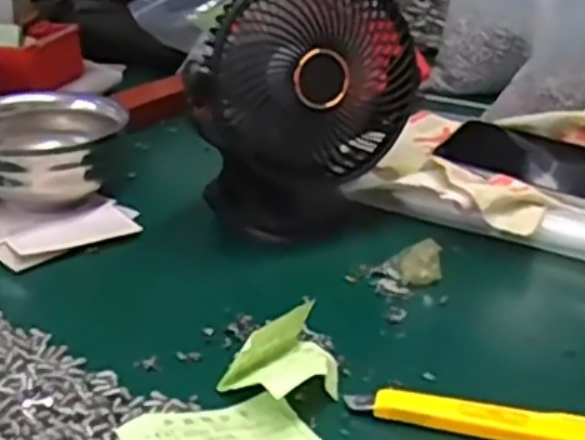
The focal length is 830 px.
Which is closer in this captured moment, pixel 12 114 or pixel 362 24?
pixel 362 24

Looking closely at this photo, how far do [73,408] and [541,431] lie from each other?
9.32 inches

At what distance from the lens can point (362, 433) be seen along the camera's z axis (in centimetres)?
42.8

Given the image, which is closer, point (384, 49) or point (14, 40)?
point (384, 49)

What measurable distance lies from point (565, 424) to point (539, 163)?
35.0 centimetres

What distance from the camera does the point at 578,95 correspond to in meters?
0.684

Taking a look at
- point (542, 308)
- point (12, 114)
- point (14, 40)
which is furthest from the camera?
point (14, 40)

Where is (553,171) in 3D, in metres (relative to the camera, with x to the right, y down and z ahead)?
(0.227, -0.043, 0.726)

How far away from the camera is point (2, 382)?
431mm

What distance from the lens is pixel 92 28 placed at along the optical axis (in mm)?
1027

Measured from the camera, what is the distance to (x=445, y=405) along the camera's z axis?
434mm

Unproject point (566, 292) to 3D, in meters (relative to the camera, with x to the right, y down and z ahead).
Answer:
(0.192, 0.051, 0.586)

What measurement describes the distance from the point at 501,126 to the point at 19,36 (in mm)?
460

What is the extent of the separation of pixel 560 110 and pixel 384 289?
0.243m

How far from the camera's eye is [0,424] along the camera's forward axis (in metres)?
0.411

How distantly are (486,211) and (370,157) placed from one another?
0.294 feet

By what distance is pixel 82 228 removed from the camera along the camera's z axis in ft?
1.979

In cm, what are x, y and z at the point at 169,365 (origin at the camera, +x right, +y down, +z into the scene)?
(-7.0, 8.2, 47.1)

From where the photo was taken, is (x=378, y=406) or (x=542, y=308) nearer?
(x=378, y=406)

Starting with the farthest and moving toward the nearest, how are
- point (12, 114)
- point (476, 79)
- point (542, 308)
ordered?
point (476, 79) → point (12, 114) → point (542, 308)

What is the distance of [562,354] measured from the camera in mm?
562

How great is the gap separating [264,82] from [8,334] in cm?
22.9

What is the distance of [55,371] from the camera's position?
1.469 feet
